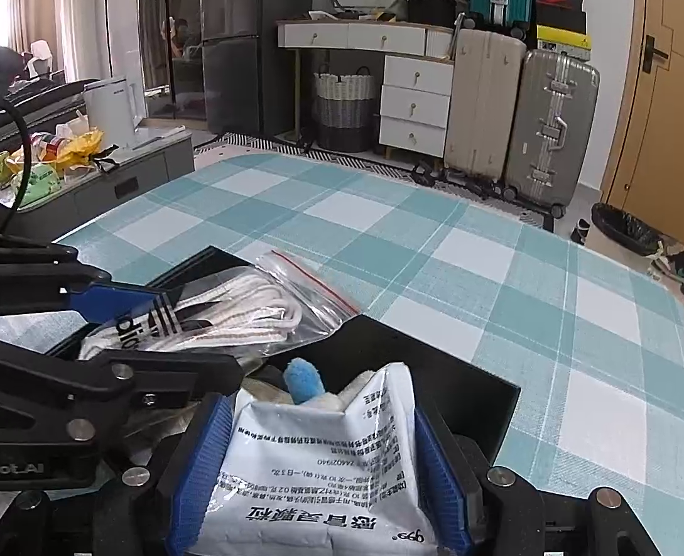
Need depth of the silver-white medicine sachet at (325, 475) from the camera. I need it in cm. Digits only. (Use 'skip' if it's out of view.)
9.7

Looking at this photo, what's the depth of the point at (362, 468)? I need it in cm. Digits only.
9.7

Looking at this photo, is the point at (310, 491) or the point at (4, 246) farther from where the picture was taken?
point at (4, 246)

